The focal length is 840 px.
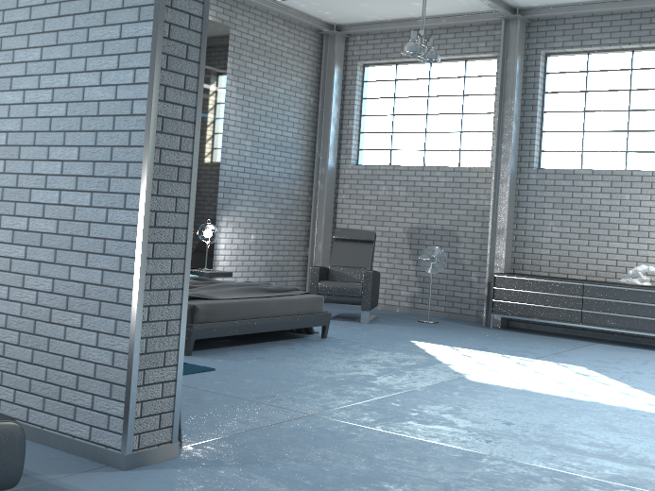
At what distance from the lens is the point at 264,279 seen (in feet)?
37.5

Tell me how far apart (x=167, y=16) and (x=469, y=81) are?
787 cm

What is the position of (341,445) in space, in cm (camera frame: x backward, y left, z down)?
(-444, -8, 104)

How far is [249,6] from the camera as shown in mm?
10813

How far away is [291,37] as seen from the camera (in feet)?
37.8

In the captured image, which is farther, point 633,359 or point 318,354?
point 633,359

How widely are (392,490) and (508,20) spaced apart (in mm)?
7961

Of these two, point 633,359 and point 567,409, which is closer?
point 567,409

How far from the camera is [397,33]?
456 inches

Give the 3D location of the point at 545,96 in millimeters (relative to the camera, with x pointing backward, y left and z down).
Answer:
(-10473, -2781, -1895)

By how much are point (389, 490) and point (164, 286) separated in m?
1.37

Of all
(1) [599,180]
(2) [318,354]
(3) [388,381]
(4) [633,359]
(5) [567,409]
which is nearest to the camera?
(5) [567,409]

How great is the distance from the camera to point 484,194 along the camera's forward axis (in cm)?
1077

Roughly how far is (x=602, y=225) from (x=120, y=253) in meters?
7.31

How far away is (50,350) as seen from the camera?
416cm

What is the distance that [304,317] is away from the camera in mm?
8085

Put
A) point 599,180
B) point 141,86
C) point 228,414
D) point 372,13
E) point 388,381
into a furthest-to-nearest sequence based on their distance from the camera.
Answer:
point 372,13 > point 599,180 > point 388,381 > point 228,414 > point 141,86

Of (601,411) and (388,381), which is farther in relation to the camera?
(388,381)

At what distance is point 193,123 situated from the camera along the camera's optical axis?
3994mm

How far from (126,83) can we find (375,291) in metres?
6.64

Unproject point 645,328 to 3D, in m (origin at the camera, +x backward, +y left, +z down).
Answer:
(-9.04, -3.47, 0.91)

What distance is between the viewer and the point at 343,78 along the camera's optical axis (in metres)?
12.1

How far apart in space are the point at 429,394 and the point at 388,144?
6.45m
